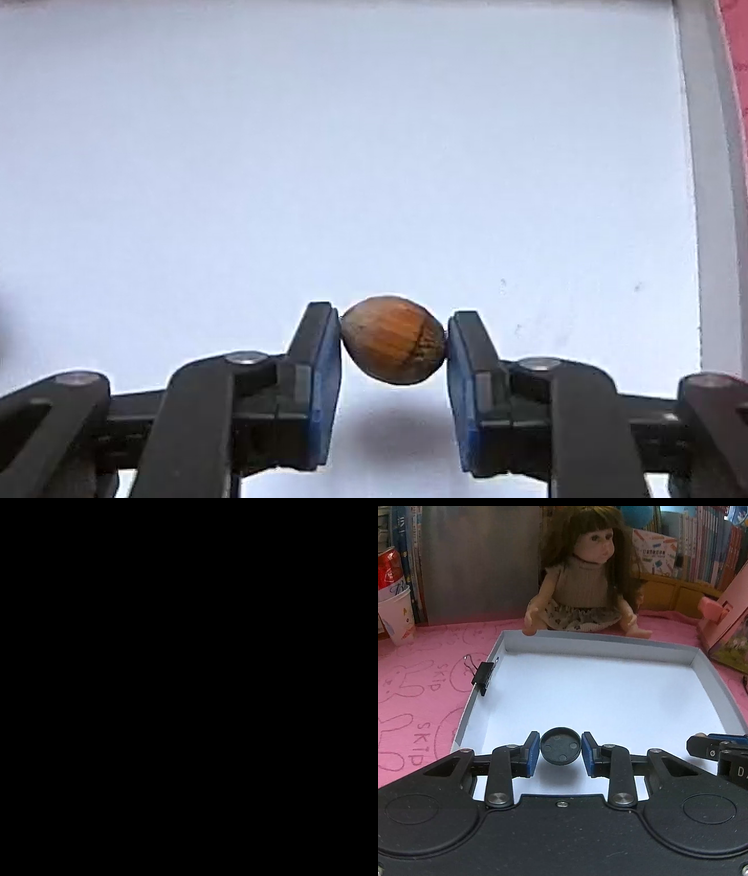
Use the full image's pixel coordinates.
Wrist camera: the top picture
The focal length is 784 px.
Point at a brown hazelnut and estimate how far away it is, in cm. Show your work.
Position in the image: (393, 356)
Edge pixels: (393, 295), (393, 385)
Apparent size = 385 - 295 = 90 px
Actual size ≈ 1.7 cm
Distance = focal length * actual size / apparent size = 784 * 1.7 / 90 = 14.8 cm
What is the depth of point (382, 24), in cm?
27.8
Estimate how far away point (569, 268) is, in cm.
20.3
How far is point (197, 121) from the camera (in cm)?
25.9
